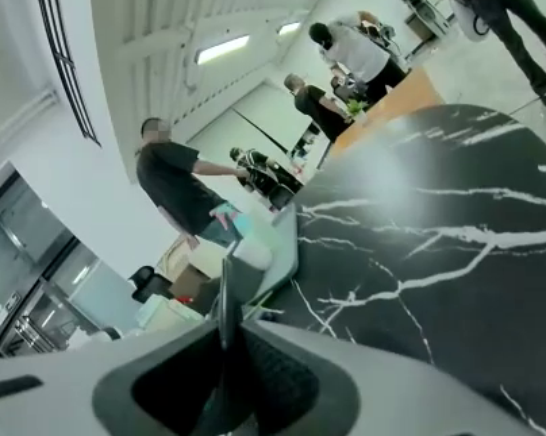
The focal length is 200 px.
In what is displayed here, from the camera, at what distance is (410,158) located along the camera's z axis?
0.313m

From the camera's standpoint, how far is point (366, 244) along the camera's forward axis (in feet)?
0.923

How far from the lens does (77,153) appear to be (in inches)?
85.02

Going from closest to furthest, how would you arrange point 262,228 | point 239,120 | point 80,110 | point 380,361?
point 380,361 < point 262,228 < point 80,110 < point 239,120

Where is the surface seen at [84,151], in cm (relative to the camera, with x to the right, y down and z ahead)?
(-284.8, -107.3, 222.3)

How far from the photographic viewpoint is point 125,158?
2.165 metres

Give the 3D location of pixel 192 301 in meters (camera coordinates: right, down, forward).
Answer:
(-0.231, 0.252, 0.543)

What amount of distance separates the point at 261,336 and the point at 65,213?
3449mm

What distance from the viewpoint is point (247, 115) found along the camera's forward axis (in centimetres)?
438.3

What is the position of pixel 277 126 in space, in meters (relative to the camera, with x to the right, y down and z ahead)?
(0.168, -2.197, 4.713)

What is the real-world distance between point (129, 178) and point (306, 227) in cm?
302.4

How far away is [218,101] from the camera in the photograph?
12.407 feet

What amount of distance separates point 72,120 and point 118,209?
1.867 meters

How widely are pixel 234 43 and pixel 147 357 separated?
3373 millimetres

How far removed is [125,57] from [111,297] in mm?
3033

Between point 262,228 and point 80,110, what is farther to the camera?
point 80,110

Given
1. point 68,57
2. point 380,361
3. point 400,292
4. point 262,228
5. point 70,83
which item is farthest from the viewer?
point 70,83

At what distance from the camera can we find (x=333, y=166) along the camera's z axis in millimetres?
621

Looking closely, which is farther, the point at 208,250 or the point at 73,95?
the point at 73,95

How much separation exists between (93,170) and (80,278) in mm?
1666

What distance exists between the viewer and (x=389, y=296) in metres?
0.197

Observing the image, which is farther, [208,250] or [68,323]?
[68,323]

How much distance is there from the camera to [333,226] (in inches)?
15.62
